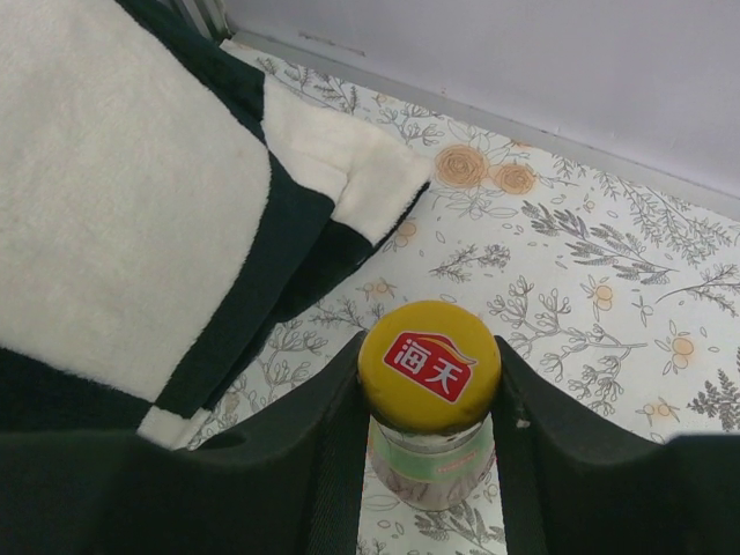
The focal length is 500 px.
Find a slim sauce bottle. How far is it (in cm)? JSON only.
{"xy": [429, 353], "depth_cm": 11.3}
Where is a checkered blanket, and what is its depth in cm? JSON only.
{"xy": [174, 201], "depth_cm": 20.4}
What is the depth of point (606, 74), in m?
0.326
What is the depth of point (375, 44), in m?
0.396
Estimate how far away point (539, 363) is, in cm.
30.6
